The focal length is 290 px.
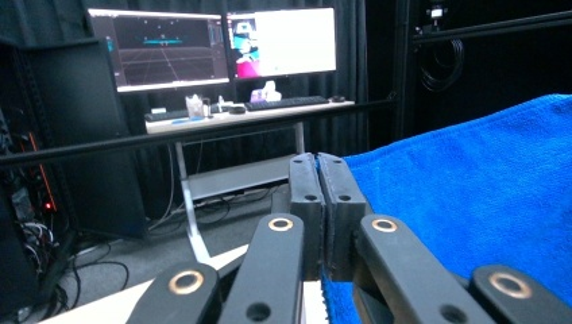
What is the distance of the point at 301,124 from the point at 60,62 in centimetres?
126.3

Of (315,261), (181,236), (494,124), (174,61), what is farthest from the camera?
(181,236)

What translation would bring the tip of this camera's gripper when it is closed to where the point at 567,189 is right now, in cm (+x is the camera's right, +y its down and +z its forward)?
(15.6, 1.0, 5.9)

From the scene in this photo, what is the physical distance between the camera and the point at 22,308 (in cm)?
115.7

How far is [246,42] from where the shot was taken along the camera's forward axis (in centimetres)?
157.9

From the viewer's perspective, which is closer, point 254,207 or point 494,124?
point 494,124

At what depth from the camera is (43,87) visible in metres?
1.464

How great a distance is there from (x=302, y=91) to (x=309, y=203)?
2263 mm

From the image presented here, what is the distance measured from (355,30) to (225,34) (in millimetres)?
1274

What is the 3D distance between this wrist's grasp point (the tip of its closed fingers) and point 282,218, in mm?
41

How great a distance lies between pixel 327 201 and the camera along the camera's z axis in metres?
0.085

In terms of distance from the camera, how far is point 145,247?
1.640 m

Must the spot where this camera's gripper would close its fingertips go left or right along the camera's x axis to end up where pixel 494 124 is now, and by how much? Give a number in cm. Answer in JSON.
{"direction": "right", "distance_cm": 13.4}

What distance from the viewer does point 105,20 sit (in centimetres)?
125.6

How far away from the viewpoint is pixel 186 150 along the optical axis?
6.016 ft

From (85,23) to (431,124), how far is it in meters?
1.974

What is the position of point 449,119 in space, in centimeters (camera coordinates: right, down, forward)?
(81.5, -20.7, 143.3)

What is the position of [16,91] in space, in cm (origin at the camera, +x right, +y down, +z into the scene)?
(-132.9, -34.9, 143.9)

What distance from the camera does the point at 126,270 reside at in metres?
1.462

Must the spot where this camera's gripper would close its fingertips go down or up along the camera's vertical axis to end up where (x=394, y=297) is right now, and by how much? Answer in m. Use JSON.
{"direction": "down", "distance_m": 0.019}

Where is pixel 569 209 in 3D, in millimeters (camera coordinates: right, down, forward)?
(165, 28, 168)

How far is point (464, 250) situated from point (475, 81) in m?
1.394

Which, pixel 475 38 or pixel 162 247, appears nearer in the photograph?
pixel 475 38

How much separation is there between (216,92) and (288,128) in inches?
25.13

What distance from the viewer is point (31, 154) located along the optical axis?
838mm

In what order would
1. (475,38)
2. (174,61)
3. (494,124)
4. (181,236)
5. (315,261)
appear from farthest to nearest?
1. (181,236)
2. (174,61)
3. (475,38)
4. (494,124)
5. (315,261)

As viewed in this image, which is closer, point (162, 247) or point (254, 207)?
point (162, 247)
